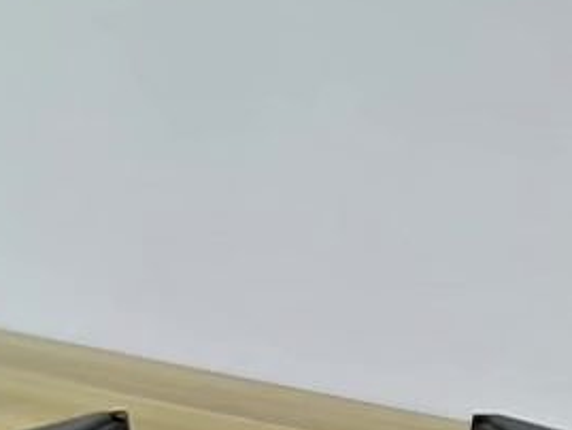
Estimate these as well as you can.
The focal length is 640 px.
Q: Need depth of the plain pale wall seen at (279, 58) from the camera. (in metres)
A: about 0.529m
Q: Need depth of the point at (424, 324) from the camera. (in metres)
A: about 0.543m
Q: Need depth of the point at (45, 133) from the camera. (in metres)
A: about 0.545m
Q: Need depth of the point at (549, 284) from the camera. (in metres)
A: about 0.534m
